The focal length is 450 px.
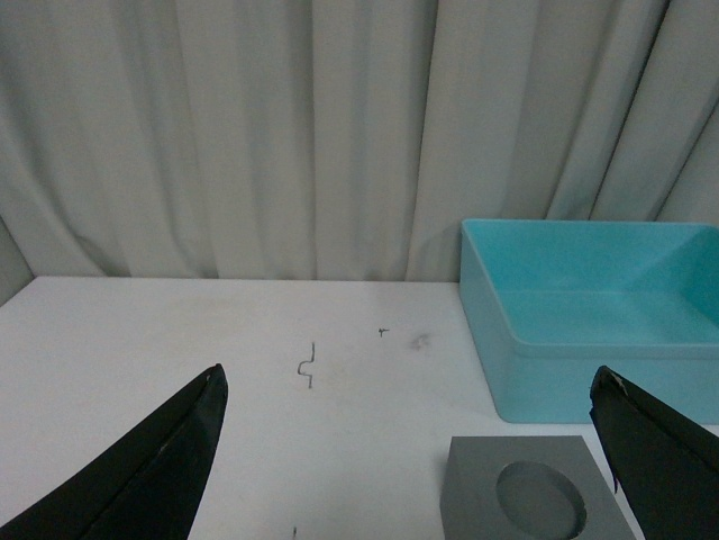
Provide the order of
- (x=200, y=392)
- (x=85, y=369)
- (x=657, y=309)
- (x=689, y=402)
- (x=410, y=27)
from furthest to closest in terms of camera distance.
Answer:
1. (x=657, y=309)
2. (x=85, y=369)
3. (x=410, y=27)
4. (x=689, y=402)
5. (x=200, y=392)

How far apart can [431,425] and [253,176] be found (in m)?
0.332

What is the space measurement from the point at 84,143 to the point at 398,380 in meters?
0.436

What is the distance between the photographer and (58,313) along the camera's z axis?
54.8 centimetres

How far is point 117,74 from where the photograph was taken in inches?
17.67

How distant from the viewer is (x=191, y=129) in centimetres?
49.6

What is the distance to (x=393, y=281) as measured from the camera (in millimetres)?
612

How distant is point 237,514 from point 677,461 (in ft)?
1.090

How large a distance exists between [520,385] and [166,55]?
1.535 ft

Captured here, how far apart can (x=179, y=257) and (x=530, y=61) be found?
1.561 ft

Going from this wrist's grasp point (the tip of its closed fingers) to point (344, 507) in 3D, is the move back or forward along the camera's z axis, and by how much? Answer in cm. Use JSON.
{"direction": "forward", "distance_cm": 23.9}

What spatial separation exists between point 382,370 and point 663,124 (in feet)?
1.321

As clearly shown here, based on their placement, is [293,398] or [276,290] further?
[276,290]

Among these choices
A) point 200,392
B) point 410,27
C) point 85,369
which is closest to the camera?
point 200,392

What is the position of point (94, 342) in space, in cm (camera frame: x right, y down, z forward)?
(-29.8, 7.4, 50.3)

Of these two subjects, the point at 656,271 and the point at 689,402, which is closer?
the point at 689,402

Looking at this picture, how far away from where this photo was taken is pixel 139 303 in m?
0.567

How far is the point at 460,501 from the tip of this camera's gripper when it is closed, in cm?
21.9

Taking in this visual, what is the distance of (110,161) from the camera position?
0.502 metres

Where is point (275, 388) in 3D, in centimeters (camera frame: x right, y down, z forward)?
(-8.3, 11.2, 44.7)

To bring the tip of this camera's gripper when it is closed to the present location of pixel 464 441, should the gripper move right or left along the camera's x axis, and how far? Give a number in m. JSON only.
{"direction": "right", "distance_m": 0.061}

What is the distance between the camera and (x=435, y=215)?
0.542 m

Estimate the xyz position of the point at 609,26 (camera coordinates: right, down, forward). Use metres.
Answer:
(0.243, -0.243, 0.431)

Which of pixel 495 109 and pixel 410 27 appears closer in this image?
pixel 410 27

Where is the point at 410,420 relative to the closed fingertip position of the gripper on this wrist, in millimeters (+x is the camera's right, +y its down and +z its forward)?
(39, 111, 313)

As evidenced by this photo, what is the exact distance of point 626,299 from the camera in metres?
0.582

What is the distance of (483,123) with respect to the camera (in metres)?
0.478
